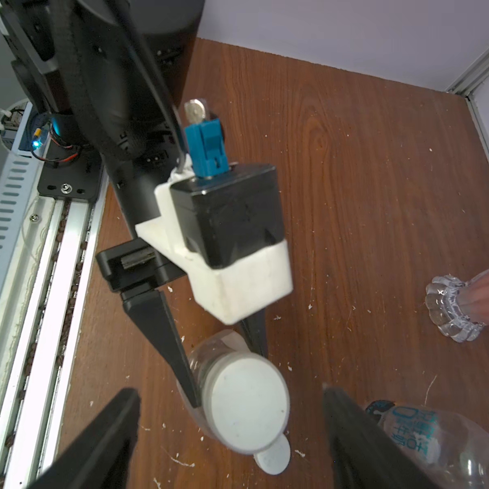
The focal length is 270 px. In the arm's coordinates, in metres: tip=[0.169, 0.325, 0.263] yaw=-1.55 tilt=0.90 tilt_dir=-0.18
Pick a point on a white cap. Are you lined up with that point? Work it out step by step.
White cap: pixel (245, 391)
Going straight down, the gripper lands at: (169, 382)
Error right in the picture ≈ 0.026 m
Error up in the picture ≈ 0.001 m
Picture right, in the arm's axes = (cos(yaw), sin(yaw)) = (cos(-1.55), sin(-1.55)) = (0.021, -1.000)
Picture up, in the arm's axes = (-sin(yaw), cos(yaw)) = (1.000, 0.021)
Move = error right × picture right + error up × picture up = 0.026 × (0.021, -1.000) + 0.001 × (1.000, 0.021) = (0.002, -0.026) m
Target = tip + move = (0.169, 0.325) + (0.002, -0.026) = (0.171, 0.299) m
Distance to move = √(0.002² + (-0.026)²) = 0.026 m
Lined up (within 0.02 m)? 0.026 ≥ 0.02, so no
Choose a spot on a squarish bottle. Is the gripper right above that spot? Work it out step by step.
Squarish bottle: pixel (463, 459)
Going straight down, the gripper lands at: (169, 382)
Error right in the picture ≈ 0.226 m
Error up in the picture ≈ -0.047 m
Picture right, in the arm's axes = (cos(yaw), sin(yaw)) = (cos(-1.55), sin(-1.55)) = (0.021, -1.000)
Picture up, in the arm's axes = (-sin(yaw), cos(yaw)) = (1.000, 0.021)
Move = error right × picture right + error up × picture up = 0.226 × (0.021, -1.000) + (-0.047) × (1.000, 0.021) = (-0.042, -0.227) m
Target = tip + move = (0.169, 0.325) + (-0.042, -0.227) = (0.127, 0.098) m
Distance to move = √((-0.042)² + (-0.227)²) = 0.231 m
Lined up (within 0.02 m)? 0.231 ≥ 0.02, so no
